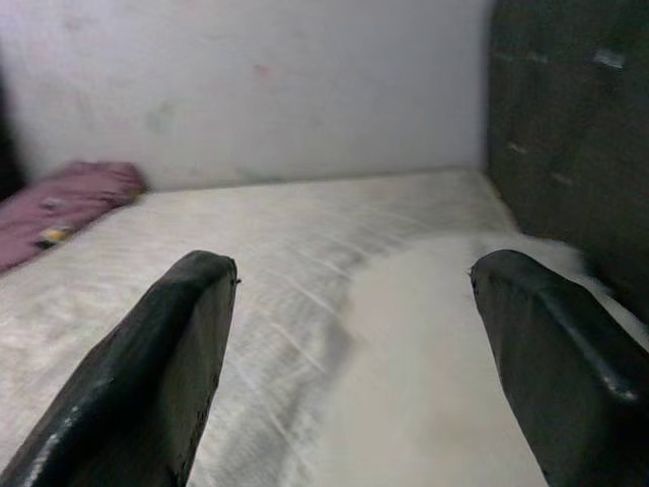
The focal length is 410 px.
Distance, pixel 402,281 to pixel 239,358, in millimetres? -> Around 292 millimeters.
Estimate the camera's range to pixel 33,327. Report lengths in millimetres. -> Its depth is about 779 millimeters.
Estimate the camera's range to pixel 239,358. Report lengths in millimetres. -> 611 millimeters from the camera.
